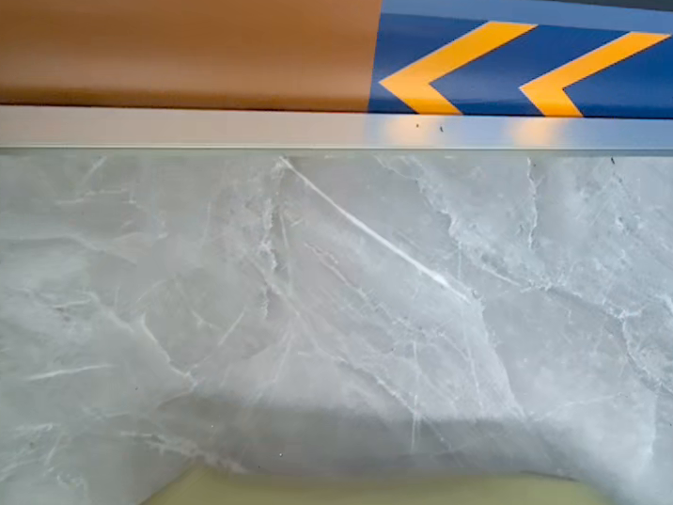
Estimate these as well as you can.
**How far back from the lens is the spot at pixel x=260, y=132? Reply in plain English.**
Roughly 360mm.

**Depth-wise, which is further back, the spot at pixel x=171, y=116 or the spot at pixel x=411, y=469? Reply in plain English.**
Probably the spot at pixel x=171, y=116.

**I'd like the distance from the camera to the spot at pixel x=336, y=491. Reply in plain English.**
I'd say 253mm.

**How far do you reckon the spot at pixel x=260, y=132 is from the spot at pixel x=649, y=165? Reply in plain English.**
Roughly 224mm in a straight line.

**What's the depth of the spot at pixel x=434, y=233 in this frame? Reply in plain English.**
Approximately 333mm.

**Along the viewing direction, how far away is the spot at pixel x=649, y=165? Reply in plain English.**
Maybe 357mm.

